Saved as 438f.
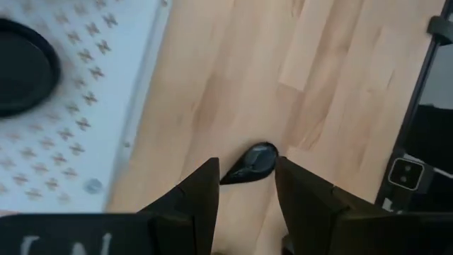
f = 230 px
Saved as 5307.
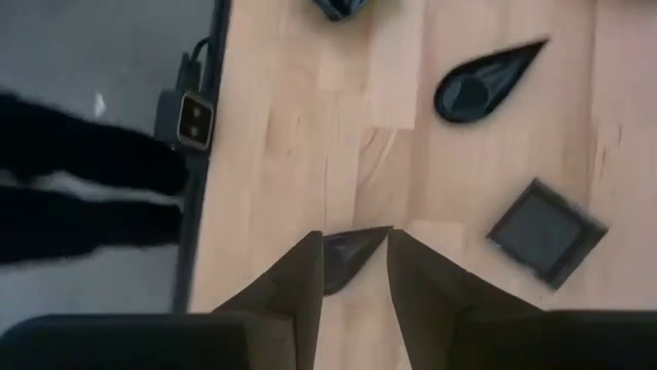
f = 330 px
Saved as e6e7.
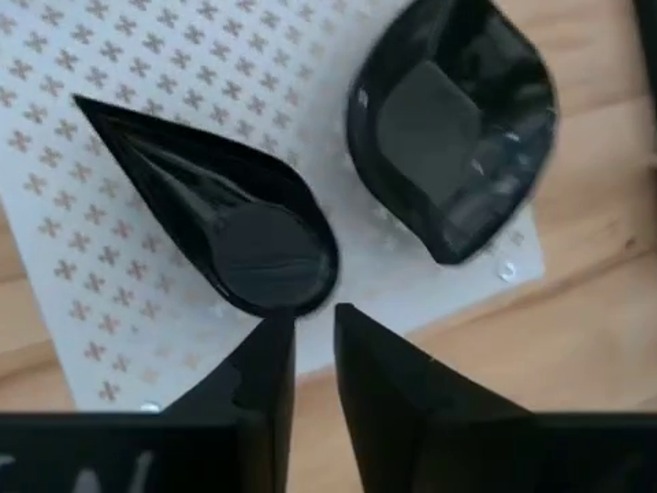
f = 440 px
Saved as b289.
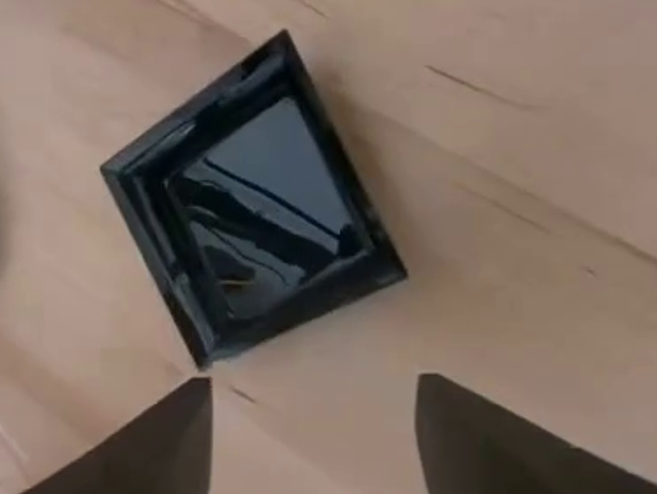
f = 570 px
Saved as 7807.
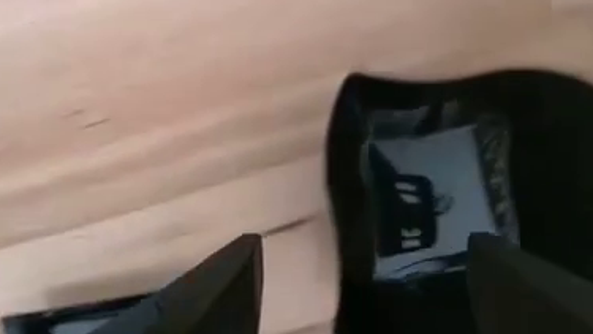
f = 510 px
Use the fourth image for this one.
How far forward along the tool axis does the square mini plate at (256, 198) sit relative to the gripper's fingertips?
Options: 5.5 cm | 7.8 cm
5.5 cm
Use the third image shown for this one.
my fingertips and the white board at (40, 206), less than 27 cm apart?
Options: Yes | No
Yes
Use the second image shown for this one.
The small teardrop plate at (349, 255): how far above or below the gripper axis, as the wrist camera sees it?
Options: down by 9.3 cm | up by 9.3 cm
down by 9.3 cm
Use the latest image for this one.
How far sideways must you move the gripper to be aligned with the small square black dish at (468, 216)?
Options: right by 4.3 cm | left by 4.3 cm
right by 4.3 cm
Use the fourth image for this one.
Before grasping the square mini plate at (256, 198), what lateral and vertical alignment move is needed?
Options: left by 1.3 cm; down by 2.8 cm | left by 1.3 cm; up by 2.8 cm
left by 1.3 cm; up by 2.8 cm
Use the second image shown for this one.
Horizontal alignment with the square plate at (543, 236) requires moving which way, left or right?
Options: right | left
right
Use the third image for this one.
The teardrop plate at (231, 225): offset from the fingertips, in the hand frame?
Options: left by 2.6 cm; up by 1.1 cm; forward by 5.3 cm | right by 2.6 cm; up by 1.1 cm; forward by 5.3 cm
left by 2.6 cm; up by 1.1 cm; forward by 5.3 cm
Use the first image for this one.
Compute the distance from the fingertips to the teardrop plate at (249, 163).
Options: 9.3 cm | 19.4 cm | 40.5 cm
19.4 cm
